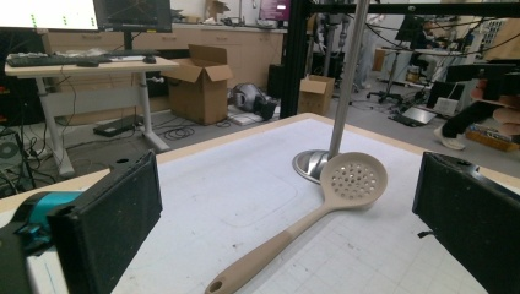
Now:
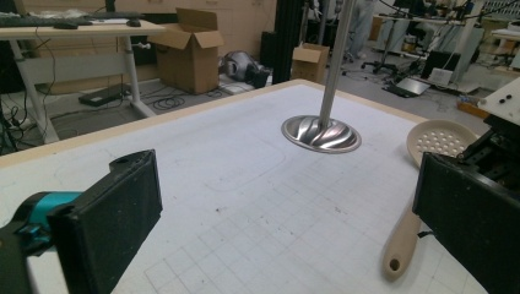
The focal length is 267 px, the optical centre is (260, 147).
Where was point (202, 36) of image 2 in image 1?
[213, 70]
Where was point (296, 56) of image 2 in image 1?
[302, 88]
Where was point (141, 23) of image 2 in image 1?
[156, 60]
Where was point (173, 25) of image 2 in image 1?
[185, 60]
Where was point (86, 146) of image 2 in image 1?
hidden
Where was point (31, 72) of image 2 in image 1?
[52, 106]
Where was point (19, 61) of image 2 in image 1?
[42, 96]
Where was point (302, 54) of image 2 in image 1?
[308, 85]
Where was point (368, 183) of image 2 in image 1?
[379, 218]
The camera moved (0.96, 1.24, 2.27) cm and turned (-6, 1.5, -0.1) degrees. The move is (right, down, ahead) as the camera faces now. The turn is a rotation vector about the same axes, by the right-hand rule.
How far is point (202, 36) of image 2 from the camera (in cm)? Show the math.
Match in image 1: (213, 70)
Lens distortion: small
Corrected for the turn = (213, 70) rotated by (6, -1.5, 0.1) degrees = (204, 38)
Disparity in x = 204 - 202 = 2 px, too small to triangulate
Depth ~ 221.2 cm
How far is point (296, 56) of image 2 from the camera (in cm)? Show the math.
Match in image 1: (302, 88)
Lens distortion: small
Corrected for the turn = (302, 88) rotated by (6, -1.5, 0.1) degrees = (296, 58)
Disparity in y = 58 - 56 = 2 px, too small to triangulate
Depth ~ 280.2 cm
